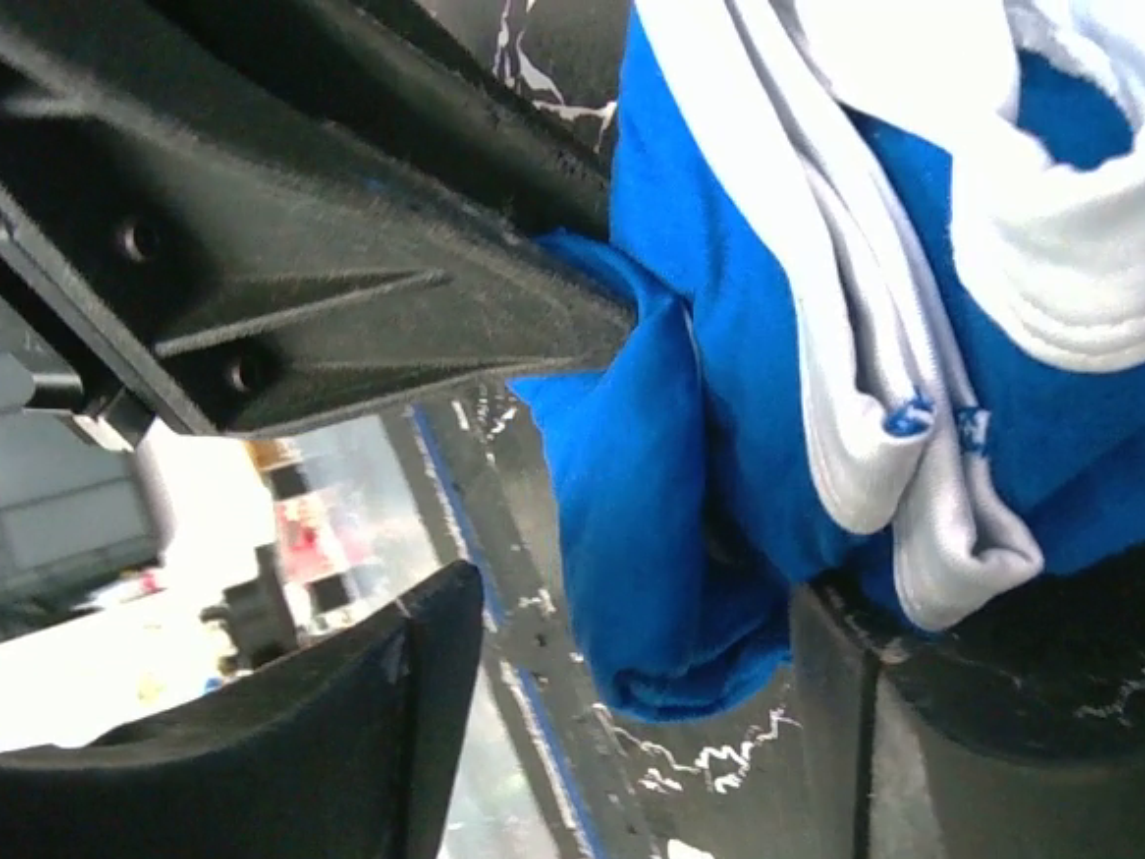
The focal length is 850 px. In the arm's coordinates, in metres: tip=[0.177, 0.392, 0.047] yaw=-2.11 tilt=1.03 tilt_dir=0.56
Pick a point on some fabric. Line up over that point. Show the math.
Fabric: pixel (924, 256)
Going straight down, the gripper lands at: (774, 527)
Error right in the picture ≈ 0.045 m
Error up in the picture ≈ 0.063 m
Picture right, in the arm's axes = (cos(yaw), sin(yaw)) = (cos(-2.11), sin(-2.11)) = (-0.513, -0.858)
Picture up, in the arm's axes = (-sin(yaw), cos(yaw)) = (0.858, -0.513)
Move = error right * picture right + error up * picture up = 0.045 * (-0.513, -0.858) + 0.063 * (0.858, -0.513) = (0.031, -0.071) m
Goal = tip + move = (0.177, 0.392) + (0.031, -0.071) = (0.208, 0.321) m
Distance to move = sqrt(0.031^2 + (-0.071)^2) = 0.077 m
Already lined up (within 0.02 m)? 0.077 >= 0.02, so no
